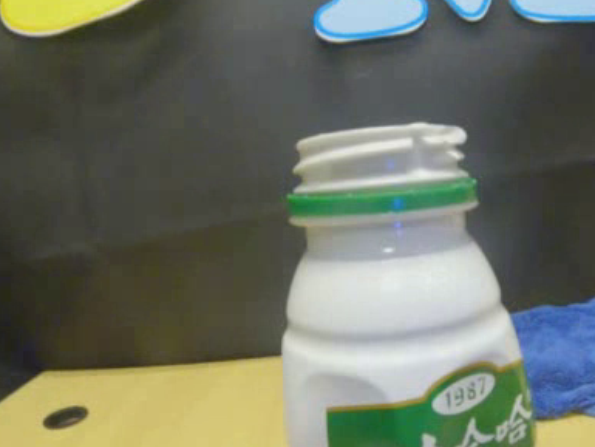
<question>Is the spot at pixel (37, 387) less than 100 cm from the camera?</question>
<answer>yep</answer>
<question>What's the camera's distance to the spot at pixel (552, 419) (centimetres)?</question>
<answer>31.1</answer>
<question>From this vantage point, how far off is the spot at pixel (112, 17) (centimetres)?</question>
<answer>53.7</answer>
